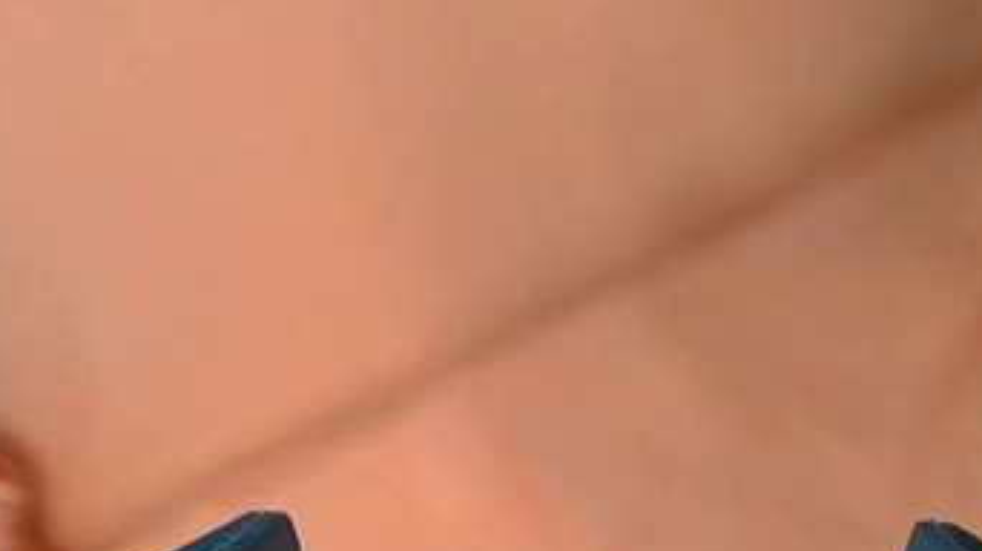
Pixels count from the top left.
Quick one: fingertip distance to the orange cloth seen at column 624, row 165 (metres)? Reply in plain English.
Something like 0.112 m.
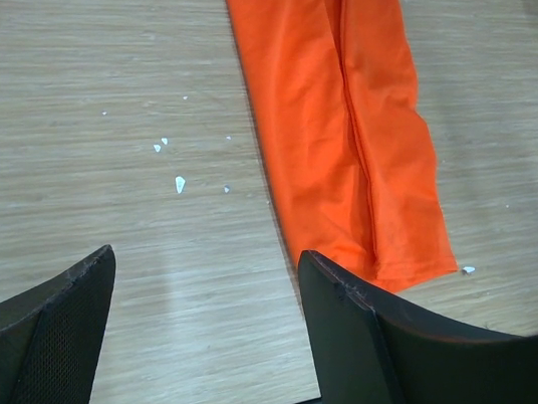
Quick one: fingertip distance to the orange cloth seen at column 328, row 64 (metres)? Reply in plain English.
Something like 0.355 m.
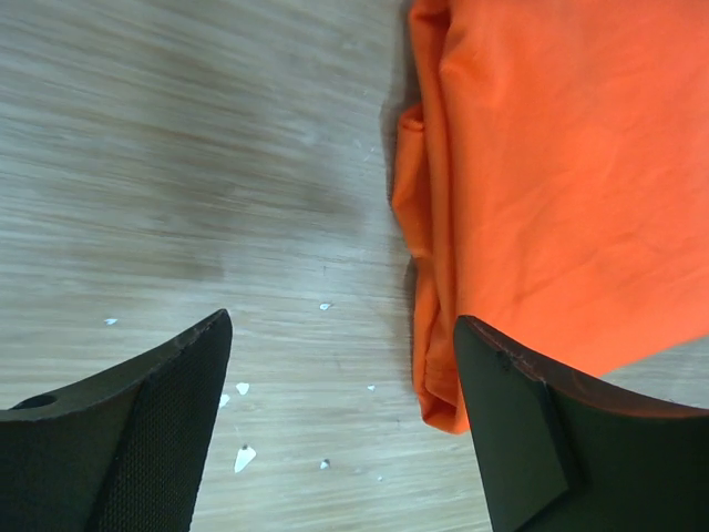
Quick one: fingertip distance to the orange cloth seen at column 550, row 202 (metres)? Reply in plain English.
Something like 0.100 m.
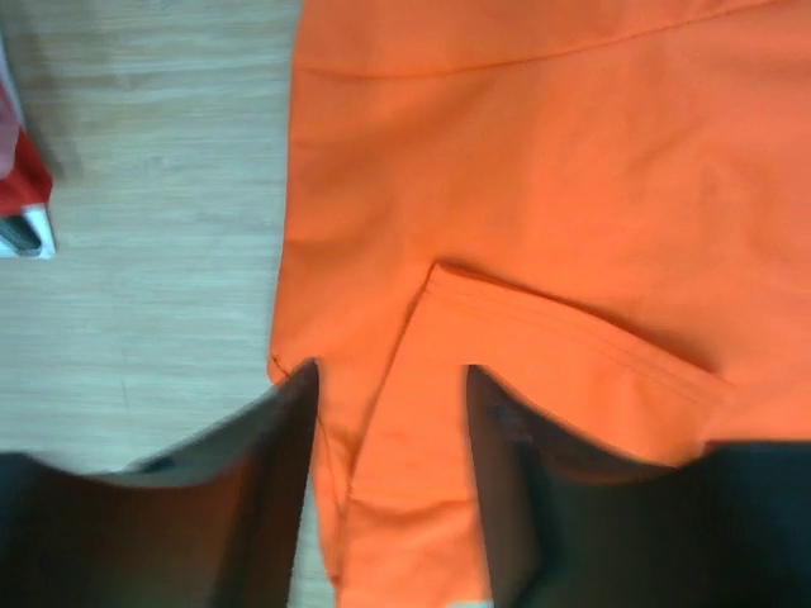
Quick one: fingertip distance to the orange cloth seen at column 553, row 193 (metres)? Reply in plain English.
Something like 0.104 m.
